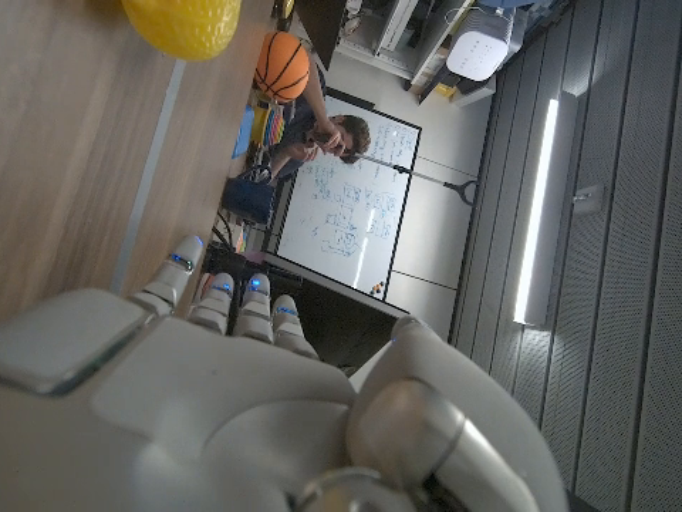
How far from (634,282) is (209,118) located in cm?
174.6

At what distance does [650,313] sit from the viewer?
132.6 cm

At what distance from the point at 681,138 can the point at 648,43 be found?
559 millimetres

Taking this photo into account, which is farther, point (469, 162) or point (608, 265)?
point (469, 162)

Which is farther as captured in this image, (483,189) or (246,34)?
(483,189)

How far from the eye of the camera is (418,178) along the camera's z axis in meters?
2.51

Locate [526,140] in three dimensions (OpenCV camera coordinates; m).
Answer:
(1.249, -0.724, 2.254)

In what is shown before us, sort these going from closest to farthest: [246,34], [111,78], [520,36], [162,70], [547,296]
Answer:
[111,78]
[162,70]
[246,34]
[547,296]
[520,36]

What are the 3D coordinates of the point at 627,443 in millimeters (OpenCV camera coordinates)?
(1095, 666, 1279)

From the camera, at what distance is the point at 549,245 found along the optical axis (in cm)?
181.3

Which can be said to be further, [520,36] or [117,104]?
[520,36]

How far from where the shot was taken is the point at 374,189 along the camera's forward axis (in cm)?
217.6

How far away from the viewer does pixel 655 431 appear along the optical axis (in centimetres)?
120.9

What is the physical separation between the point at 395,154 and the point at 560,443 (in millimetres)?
1741

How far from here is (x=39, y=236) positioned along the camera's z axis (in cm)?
14.2

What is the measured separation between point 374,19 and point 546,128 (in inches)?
53.27

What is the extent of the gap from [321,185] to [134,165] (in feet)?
6.29

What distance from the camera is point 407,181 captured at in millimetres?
2239

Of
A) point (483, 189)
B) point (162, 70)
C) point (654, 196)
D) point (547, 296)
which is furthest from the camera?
point (483, 189)

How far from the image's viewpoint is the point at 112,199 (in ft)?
0.65

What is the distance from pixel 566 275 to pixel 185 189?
6.311ft

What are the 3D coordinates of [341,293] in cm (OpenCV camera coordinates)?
(-0.1, 8.1, 72.7)

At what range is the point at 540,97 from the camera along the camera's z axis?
2.23 meters
